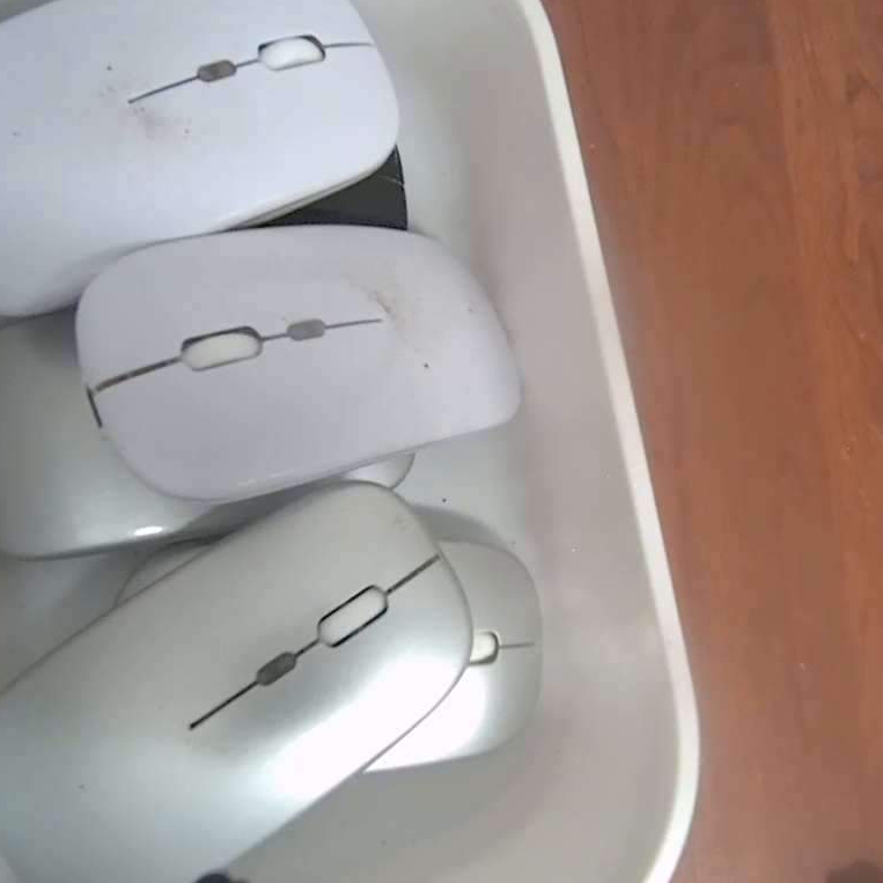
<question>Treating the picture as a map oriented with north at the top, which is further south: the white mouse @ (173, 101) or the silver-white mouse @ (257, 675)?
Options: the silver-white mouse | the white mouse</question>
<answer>the silver-white mouse</answer>
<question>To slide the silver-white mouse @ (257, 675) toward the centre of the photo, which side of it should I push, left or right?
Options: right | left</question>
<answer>left</answer>
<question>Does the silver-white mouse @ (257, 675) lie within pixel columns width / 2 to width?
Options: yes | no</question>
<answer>no</answer>
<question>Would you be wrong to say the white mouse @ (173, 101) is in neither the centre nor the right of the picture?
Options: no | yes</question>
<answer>no</answer>
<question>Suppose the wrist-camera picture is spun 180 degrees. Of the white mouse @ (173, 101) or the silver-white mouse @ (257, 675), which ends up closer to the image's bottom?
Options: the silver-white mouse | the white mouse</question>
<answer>the white mouse</answer>
